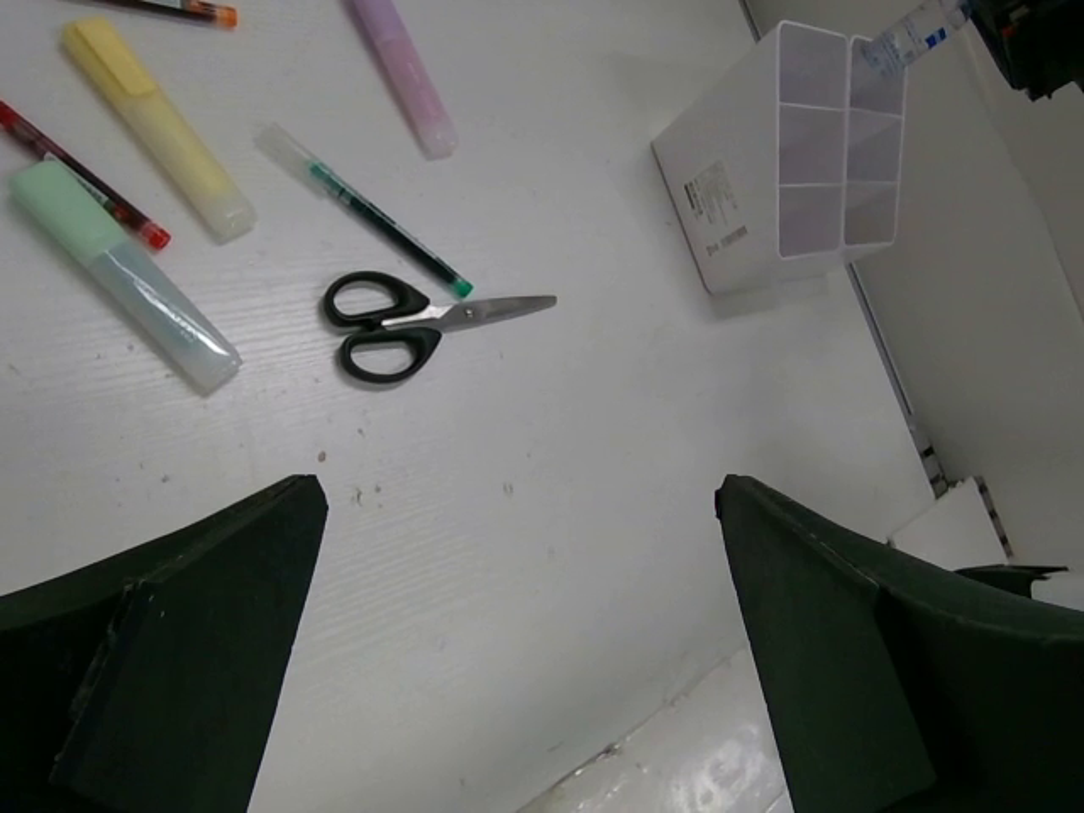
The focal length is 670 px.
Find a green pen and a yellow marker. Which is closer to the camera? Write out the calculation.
Green pen: pixel (276, 143), depth ≈ 36.4 cm
Yellow marker: pixel (95, 46), depth ≈ 31.1 cm
Compare the depths: 31.1 < 36.4
Answer: yellow marker
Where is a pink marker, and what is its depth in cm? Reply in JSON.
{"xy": [431, 105], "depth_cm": 41.4}
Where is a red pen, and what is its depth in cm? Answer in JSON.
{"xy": [119, 207], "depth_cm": 30.6}
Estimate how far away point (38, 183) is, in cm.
28.5
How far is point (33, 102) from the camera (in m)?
0.302
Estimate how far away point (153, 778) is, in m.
0.086
